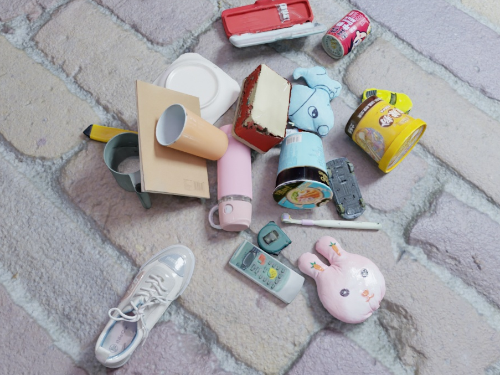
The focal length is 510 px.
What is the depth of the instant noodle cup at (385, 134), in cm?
98.2
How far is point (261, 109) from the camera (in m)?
0.94
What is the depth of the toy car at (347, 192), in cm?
97.7
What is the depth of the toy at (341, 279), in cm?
90.7
